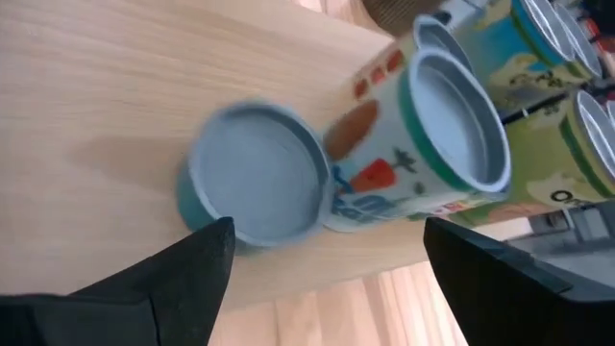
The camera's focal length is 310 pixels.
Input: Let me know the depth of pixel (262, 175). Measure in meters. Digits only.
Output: 0.139
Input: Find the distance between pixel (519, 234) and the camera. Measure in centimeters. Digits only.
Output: 30.6
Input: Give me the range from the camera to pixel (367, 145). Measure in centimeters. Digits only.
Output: 13.1
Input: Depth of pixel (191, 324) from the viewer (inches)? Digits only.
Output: 2.9
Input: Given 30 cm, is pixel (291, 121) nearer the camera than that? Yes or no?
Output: Yes.
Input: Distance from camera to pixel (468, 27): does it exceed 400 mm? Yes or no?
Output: No.
